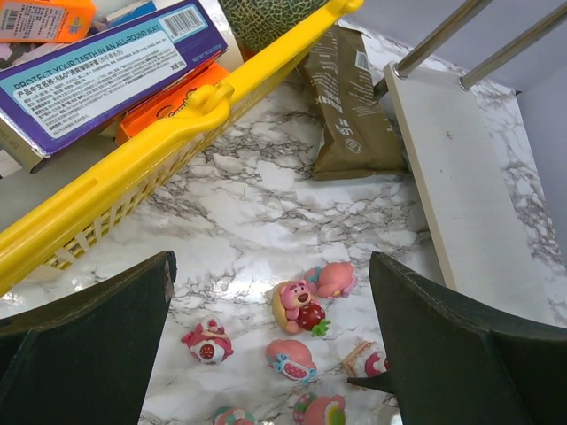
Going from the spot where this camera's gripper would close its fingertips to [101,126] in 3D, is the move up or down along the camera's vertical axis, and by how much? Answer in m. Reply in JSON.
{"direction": "up", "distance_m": 0.076}

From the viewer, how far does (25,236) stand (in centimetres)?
12.8

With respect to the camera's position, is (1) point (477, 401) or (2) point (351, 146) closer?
(1) point (477, 401)

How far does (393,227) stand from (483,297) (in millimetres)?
156

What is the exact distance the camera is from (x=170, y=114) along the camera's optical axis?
0.279m

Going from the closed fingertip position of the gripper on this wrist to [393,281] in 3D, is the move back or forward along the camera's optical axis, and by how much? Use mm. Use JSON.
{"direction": "back", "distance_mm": 31}

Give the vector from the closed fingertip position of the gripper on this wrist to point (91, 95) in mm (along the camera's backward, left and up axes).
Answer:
(-63, 113, 94)

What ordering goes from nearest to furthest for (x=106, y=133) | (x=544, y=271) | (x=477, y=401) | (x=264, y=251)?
(x=477, y=401)
(x=106, y=133)
(x=264, y=251)
(x=544, y=271)

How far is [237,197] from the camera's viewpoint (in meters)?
0.439

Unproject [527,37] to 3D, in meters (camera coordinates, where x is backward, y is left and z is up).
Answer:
(-0.519, -0.365, 0.271)

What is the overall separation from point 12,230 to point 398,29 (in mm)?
735

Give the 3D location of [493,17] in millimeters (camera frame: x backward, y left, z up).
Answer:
(-659, -400, 383)

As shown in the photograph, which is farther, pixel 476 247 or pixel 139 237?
pixel 476 247

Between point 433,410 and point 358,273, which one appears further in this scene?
point 358,273

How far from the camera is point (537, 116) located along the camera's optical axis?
846mm

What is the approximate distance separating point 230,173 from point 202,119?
274 millimetres

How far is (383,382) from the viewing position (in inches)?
12.02

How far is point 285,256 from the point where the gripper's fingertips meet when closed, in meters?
0.296

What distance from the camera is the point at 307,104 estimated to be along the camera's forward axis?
536mm

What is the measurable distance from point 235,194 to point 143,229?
0.118 meters

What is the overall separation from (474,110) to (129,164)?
2.109 feet

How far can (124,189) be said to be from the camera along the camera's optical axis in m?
0.156

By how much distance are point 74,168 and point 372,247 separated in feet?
1.265

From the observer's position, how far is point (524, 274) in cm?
54.1

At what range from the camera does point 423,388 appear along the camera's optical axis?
9.4 cm

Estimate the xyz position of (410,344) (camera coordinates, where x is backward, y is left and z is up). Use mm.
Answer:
(-103, -37, -38)

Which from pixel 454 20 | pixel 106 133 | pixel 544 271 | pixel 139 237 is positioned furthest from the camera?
pixel 544 271
